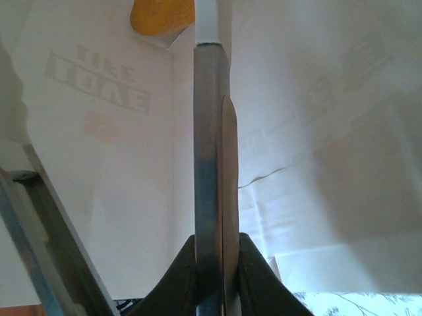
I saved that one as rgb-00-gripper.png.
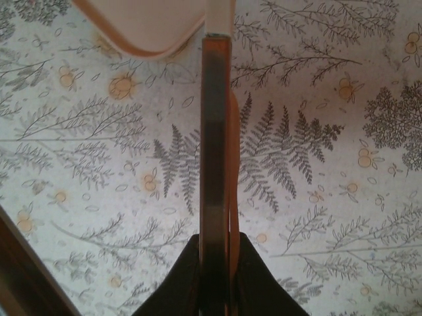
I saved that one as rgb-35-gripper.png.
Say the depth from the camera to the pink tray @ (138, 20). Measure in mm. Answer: 198 mm
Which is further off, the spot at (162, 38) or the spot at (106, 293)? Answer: The spot at (106, 293)
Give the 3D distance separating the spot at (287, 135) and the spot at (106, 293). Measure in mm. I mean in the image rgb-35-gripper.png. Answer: 211 mm
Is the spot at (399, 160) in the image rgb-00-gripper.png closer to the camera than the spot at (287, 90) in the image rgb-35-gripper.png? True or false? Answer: True
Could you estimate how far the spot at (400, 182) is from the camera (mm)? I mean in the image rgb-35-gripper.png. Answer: 216 mm
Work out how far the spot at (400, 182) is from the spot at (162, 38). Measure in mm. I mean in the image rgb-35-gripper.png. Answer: 230 mm
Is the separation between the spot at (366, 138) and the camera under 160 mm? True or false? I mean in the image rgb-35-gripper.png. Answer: False
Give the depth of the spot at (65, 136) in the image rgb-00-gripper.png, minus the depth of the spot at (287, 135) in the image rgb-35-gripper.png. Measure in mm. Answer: 89 mm
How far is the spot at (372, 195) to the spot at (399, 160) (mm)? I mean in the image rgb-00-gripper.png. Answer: 30 mm
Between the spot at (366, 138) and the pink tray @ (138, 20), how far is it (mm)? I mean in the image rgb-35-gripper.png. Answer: 207 mm
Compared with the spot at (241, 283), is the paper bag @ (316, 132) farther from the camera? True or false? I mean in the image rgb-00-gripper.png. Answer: True
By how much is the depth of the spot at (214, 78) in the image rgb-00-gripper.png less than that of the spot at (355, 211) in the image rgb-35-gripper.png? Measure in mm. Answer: 143 mm
